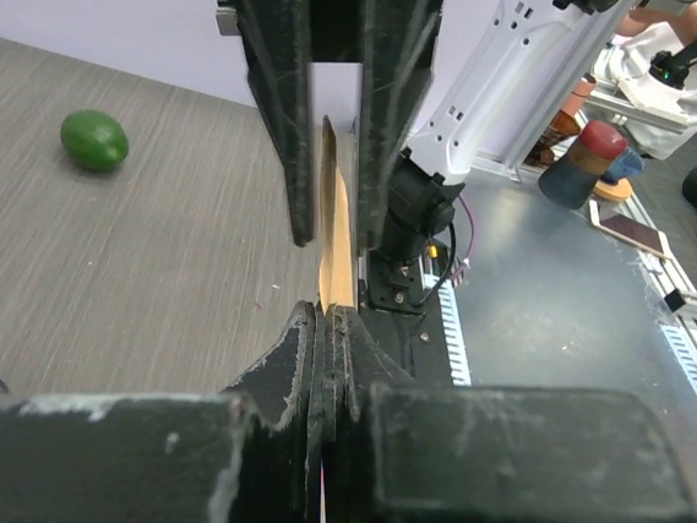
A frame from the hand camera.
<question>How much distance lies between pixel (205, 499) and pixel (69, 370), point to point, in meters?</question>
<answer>0.451</answer>
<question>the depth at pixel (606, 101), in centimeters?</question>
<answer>123.3</answer>
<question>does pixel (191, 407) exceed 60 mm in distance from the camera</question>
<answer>no</answer>
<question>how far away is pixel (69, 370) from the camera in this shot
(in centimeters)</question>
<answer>40.8</answer>
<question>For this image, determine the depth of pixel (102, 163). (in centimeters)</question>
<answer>54.5</answer>
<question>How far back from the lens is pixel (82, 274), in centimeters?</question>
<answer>47.2</answer>
